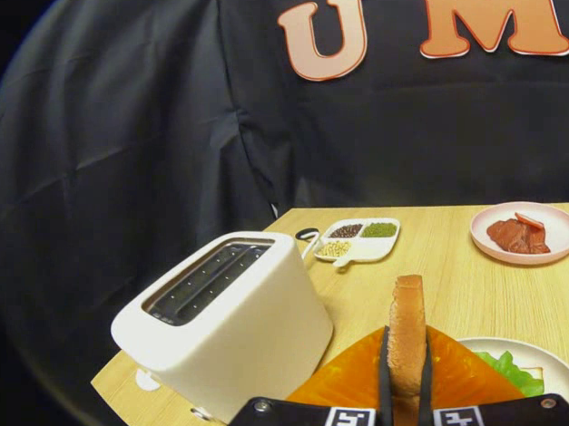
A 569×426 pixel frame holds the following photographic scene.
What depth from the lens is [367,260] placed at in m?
0.49

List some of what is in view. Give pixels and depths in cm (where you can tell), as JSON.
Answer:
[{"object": "orange mat", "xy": [353, 378], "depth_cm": 9.3}, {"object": "white toaster", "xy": [226, 319], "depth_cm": 20.4}, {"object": "white plate", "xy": [557, 373], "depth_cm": 14.5}, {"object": "pink plate", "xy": [564, 240]}, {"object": "leafy greens", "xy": [515, 372], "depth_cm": 17.5}]

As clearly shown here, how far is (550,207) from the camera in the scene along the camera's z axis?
404 mm

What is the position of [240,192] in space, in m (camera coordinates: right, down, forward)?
(-0.158, -0.079, 1.049)

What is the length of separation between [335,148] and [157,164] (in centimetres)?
57.2

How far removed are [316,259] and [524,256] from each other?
371 mm

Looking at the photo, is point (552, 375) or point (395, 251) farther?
point (395, 251)

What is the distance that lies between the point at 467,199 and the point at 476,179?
0.07 metres

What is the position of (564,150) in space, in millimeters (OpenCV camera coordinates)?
(629, -177, 449)

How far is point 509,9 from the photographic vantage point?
37.1 cm

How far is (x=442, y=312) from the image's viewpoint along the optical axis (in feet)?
1.07

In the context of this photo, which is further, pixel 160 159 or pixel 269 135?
pixel 269 135

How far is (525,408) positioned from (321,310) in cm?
28.5

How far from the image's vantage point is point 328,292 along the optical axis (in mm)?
450

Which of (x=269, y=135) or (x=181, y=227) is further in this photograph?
(x=269, y=135)

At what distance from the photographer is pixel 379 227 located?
0.57 m

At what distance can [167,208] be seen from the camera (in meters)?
0.91

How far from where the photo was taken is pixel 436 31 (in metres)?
0.52
